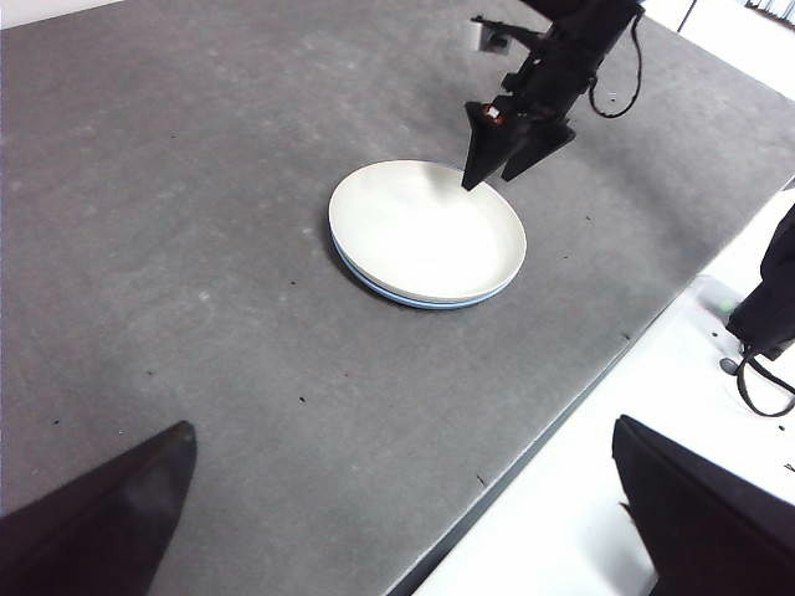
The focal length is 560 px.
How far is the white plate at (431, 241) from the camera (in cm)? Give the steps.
Physical size ≈ 20.1 cm
Opposite edges: (329, 206), (523, 257)
Apparent size = √((523 − 329)² + (257 − 206)²) = 201 px
Depth = focal length × physical size ÷ apparent size = 560 × 20.1 ÷ 201 = 56.0 cm
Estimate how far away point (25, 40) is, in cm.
68.9
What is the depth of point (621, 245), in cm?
63.6
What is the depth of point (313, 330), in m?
0.51
